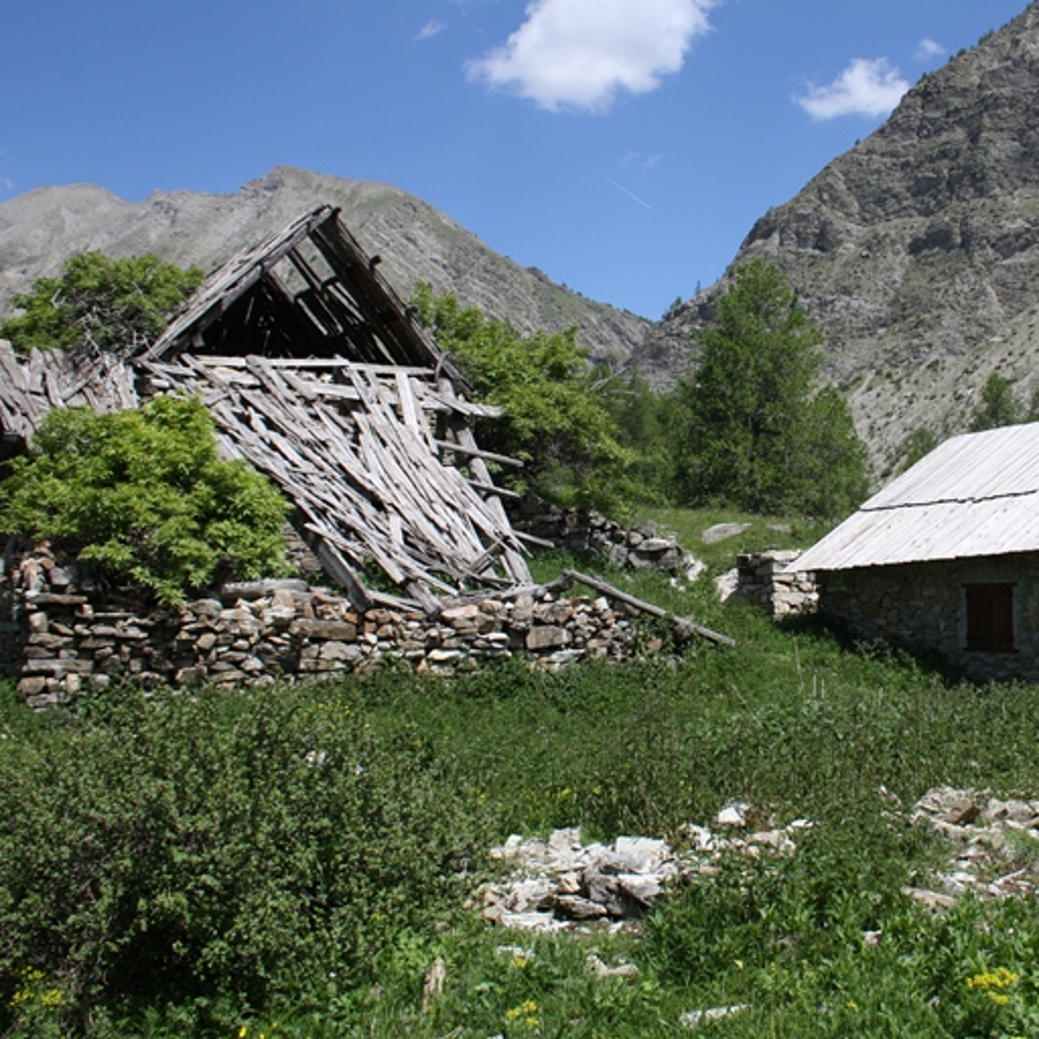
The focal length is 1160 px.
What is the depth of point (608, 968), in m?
5.777
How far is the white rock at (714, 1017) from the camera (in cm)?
520.3
